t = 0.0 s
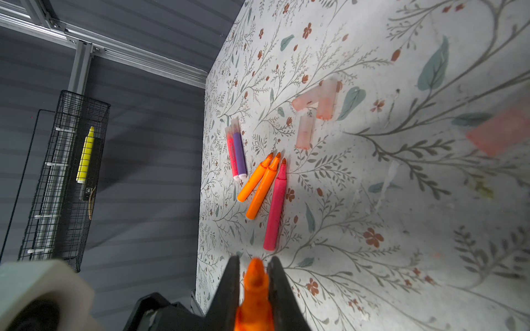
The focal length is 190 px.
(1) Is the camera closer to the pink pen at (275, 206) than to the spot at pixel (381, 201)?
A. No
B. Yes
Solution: A.
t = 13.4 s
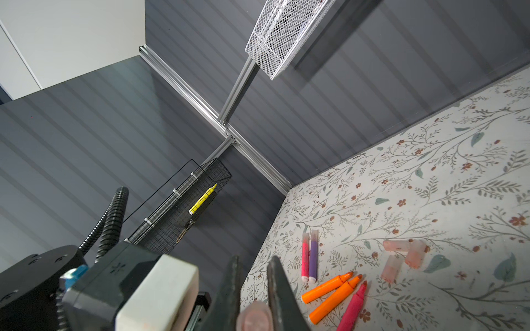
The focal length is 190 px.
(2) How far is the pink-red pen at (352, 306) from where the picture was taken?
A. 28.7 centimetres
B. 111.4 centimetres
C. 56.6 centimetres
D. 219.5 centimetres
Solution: A.
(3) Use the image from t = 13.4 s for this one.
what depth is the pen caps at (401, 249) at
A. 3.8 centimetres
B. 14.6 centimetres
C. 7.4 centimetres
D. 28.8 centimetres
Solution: D.
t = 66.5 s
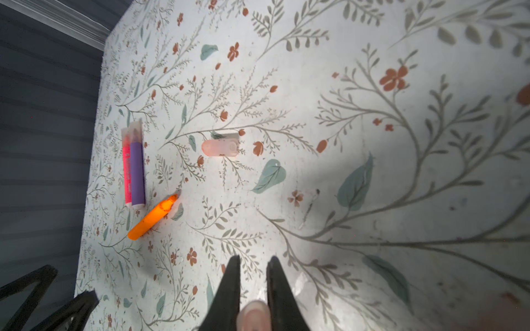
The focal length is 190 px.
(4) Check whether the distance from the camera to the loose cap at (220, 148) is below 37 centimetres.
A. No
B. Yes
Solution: B.
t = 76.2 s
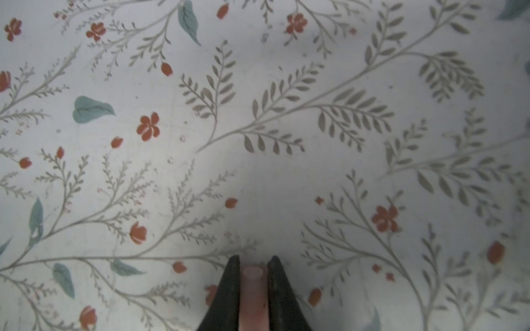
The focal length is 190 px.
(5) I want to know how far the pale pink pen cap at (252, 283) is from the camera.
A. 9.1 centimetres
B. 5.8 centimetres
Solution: A.
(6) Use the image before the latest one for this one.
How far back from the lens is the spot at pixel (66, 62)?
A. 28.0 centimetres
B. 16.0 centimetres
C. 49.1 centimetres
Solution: C.
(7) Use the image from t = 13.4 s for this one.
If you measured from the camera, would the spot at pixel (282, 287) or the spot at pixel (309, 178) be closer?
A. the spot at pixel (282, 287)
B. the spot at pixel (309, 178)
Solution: A.
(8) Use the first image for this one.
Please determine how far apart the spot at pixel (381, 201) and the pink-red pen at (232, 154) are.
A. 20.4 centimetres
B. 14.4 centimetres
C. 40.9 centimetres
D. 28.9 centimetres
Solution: D.
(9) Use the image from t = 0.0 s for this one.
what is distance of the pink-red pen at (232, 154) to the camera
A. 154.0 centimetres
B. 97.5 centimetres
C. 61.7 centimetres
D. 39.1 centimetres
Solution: D.
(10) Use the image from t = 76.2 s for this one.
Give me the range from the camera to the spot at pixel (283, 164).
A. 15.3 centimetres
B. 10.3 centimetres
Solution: B.
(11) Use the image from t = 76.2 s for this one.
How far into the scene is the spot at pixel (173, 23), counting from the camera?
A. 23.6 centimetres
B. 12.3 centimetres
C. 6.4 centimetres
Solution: B.
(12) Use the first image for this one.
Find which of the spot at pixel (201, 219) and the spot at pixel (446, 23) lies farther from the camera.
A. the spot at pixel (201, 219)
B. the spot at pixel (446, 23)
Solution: A.
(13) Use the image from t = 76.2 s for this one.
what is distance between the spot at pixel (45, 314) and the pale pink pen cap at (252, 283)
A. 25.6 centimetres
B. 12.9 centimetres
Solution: B.
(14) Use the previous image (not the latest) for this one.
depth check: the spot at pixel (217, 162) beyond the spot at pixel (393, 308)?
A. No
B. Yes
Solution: B.
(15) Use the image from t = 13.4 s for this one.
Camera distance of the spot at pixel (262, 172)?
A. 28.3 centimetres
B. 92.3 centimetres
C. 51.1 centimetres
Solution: B.
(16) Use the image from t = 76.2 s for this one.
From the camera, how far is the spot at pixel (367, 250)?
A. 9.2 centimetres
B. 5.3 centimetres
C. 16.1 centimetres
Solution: A.
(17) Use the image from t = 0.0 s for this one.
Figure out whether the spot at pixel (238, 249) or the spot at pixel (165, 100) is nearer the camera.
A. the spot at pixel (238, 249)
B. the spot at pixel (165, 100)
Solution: A.
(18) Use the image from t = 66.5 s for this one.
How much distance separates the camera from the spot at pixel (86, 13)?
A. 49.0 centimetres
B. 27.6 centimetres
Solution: A.
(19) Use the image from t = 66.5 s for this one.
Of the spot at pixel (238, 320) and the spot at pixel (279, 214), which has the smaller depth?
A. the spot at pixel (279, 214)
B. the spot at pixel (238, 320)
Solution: B.
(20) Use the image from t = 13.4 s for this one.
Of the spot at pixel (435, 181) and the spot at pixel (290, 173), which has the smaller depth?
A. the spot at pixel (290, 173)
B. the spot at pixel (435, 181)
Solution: B.
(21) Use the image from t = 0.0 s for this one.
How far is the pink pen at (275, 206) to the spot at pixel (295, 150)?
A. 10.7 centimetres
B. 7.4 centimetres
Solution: B.
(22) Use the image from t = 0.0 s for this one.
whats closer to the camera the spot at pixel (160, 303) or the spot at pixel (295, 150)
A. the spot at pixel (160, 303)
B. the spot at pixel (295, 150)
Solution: A.
